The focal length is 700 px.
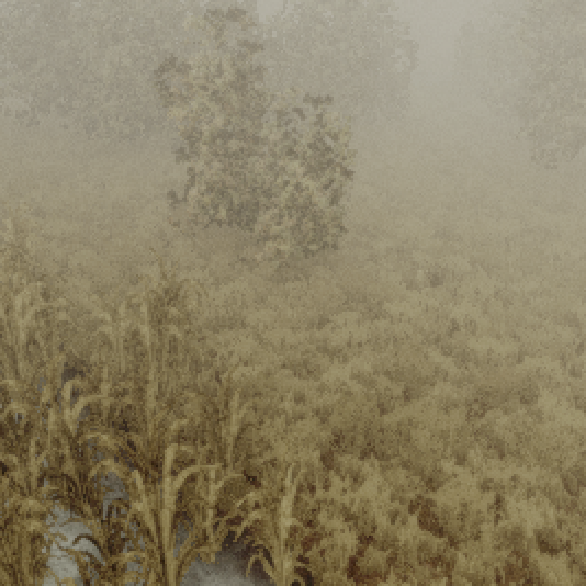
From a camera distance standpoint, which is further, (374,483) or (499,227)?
(499,227)

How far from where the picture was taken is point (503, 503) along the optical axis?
23.6 feet

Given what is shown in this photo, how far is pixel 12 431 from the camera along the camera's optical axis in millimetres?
7364

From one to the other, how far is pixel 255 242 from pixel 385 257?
2597 mm

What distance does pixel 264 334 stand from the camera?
33.5 feet

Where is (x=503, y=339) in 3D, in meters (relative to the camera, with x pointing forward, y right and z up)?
(10.31, 3.09, -0.62)

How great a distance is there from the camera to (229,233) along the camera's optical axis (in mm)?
14088

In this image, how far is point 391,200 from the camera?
17444mm

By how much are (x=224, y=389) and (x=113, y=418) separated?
1329 mm

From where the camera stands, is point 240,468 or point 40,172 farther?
point 40,172

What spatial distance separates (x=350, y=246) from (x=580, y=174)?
329 inches

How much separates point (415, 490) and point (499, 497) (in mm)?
989

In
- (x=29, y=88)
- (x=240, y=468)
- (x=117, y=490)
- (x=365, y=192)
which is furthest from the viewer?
(x=29, y=88)

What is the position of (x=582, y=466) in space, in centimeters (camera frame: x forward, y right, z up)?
(787, 319, -185)

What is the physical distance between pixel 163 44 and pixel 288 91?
29.1 ft

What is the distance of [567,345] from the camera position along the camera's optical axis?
35.3 feet

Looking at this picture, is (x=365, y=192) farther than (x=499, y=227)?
Yes

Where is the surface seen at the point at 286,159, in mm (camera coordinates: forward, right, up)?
(11521, -94, 2274)

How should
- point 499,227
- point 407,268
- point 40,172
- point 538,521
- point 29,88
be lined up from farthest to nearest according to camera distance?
point 29,88 > point 40,172 > point 499,227 > point 407,268 > point 538,521

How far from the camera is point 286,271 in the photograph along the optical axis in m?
12.5

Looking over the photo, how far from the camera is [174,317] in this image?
889cm

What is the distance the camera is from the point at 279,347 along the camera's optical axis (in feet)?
32.8

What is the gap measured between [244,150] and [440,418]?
23.0ft
